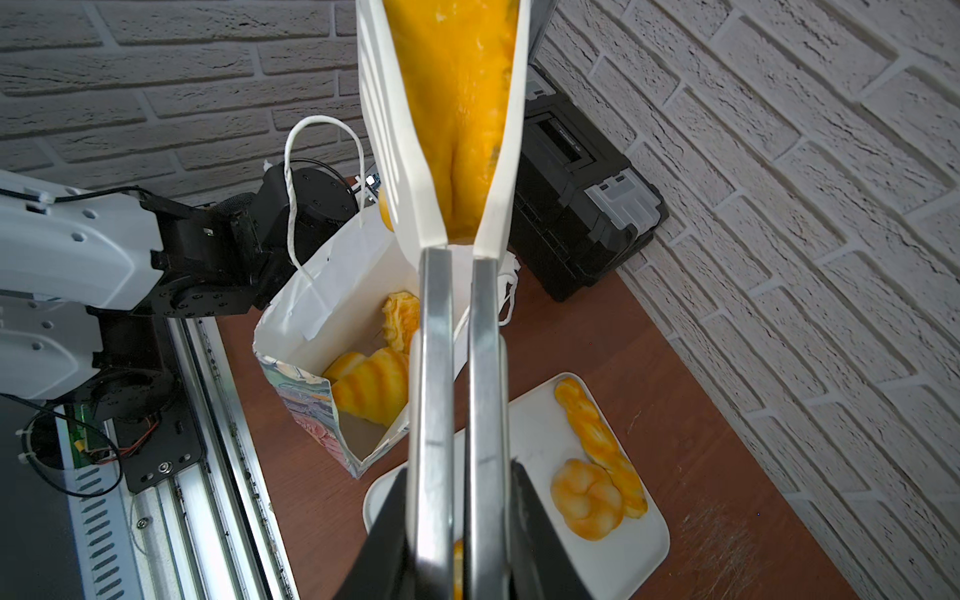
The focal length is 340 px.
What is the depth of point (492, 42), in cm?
11.6
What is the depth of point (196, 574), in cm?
35.0
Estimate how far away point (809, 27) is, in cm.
39.7
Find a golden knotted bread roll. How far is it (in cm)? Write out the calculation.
Position in the image: (588, 501)
Endpoints: (561, 514), (612, 482)
Size in the image = √((612 − 561)² + (514 − 482)²) = 60 px
Physical size ≈ 8.3 cm
Distance from the camera = focal length × physical size / size in the image = 340 × 8.3 / 60 = 47.0 cm
